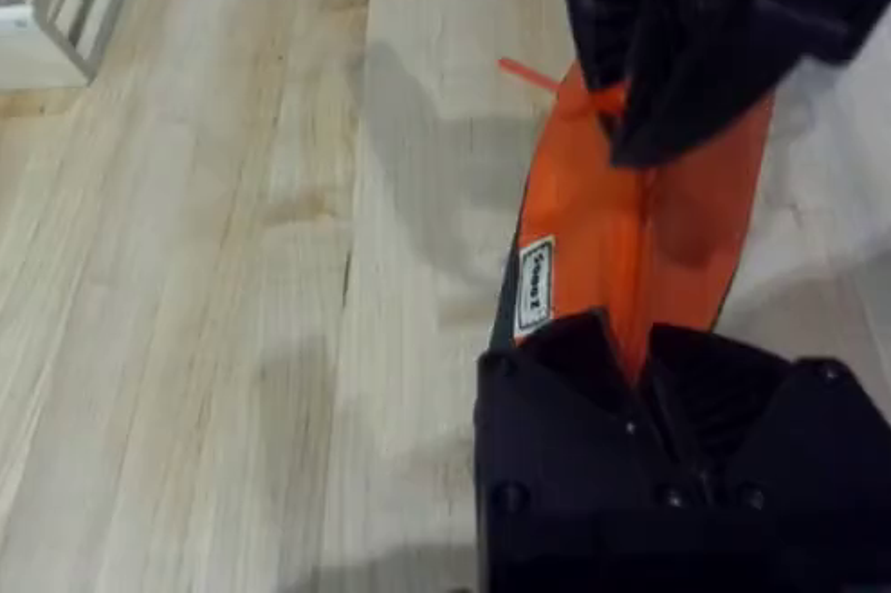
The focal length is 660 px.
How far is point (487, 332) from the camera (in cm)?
29.2
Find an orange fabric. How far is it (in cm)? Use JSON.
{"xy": [646, 226], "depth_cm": 19.5}
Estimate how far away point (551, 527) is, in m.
0.110
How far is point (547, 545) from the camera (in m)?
0.107
